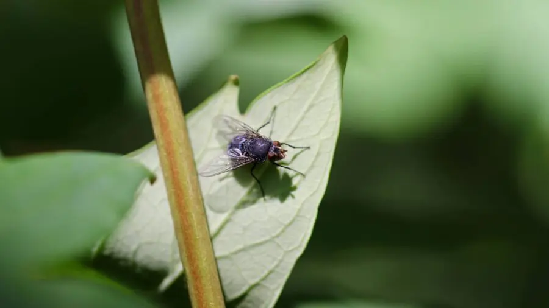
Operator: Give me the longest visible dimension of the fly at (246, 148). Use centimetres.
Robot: roughly 1.4 cm
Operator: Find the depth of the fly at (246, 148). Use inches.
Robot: roughly 4.8 in
